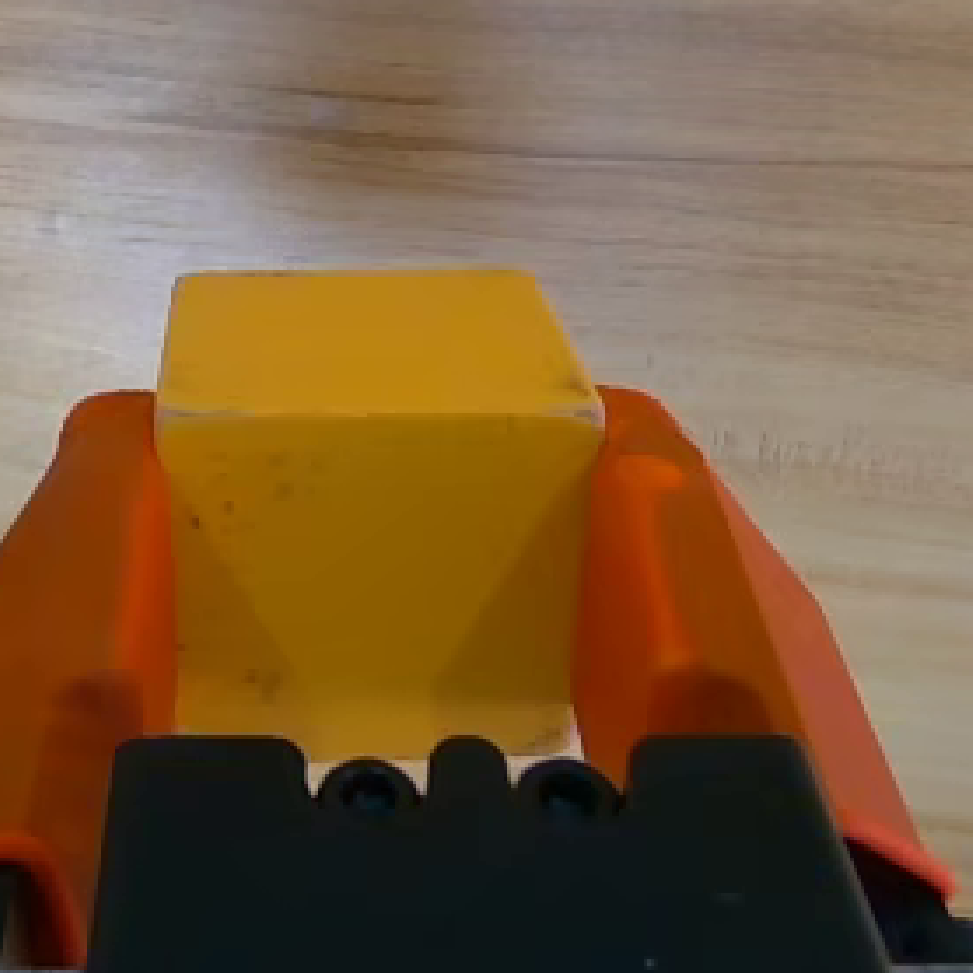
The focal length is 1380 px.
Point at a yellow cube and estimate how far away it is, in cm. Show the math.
Position in the image: (376, 439)
Edges: (177, 517), (583, 511)
Size in pixels = √((583 - 177)² + (517 - 511)²) = 406 px
Actual size ≈ 3.9 cm
Depth = focal length × actual size / size in pixels = 1380 × 3.9 / 406 = 13.3 cm
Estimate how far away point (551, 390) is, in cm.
13.0
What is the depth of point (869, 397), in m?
0.246
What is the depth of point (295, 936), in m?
0.071
